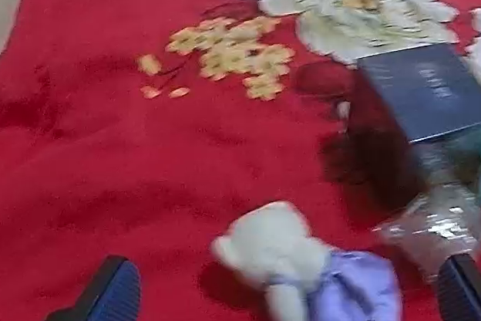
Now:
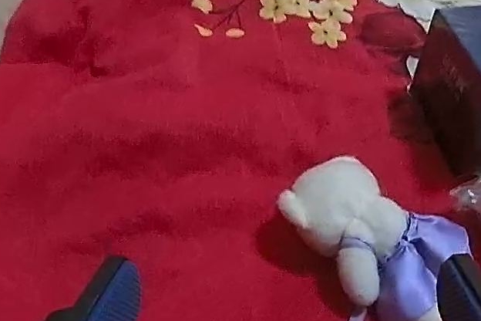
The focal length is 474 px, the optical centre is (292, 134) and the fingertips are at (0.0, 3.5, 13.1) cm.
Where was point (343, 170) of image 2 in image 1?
[270, 217]
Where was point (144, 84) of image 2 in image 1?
[99, 145]
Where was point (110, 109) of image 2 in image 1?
[70, 170]
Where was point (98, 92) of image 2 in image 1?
[59, 154]
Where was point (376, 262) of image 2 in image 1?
[302, 296]
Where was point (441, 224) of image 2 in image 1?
[364, 259]
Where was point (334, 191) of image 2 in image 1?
[261, 237]
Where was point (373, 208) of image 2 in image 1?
[298, 249]
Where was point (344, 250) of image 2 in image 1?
[271, 287]
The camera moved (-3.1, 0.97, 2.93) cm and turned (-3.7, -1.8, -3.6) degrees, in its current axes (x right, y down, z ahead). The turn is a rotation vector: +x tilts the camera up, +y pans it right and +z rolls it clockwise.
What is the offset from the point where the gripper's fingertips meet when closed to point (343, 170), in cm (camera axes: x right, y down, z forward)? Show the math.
In image 1: (270, 217)
Lens distortion: small
Corrected for the turn = (270, 217) rotated by (3.7, 1.8, 3.6) degrees = (281, 185)
Parallax in x = 281 - 343 = -62 px
Pixels from centre = 281 - 292 = -11 px
Depth = (focal length · move right - pixels from centre · move ahead) / parallax = (474 · (-3.1) - (-11) · 2.93) / (-62) = (-1469.4 - (-32.23)) / (-62) = -1437.17 / (-62) = 23.2 cm
Right of the camera = (x - centre x) · depth / focal length = (343 - 292) · 23.2 / 474 = 2.5 cm
Down from the camera = (y - centre y) · depth / focal length = (170 - 134) · 23.2 / 474 = 1.8 cm
From the fingertips = (right, down, depth) - fingertips = (2.5, 1.8, 23.2) - (0.0, 3.5, 13.1) = (2.5, -1.7, 10.1) cm
Between the fingers? no
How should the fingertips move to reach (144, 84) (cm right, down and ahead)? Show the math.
In image 1: (99, 145)
Lens distortion: too large to triangulate
Depth by eye ≈ 26.6 cm
Right of the camera ≈ -8.6 cm
Down from the camera ≈ -2.9 cm
From the fingertips = (right, down, depth) - fingertips = (-8.6, -2.9, 26.6) - (0.0, 3.5, 13.1) = (-8.6, -6.4, 13.5) cm
Between the fingers? no
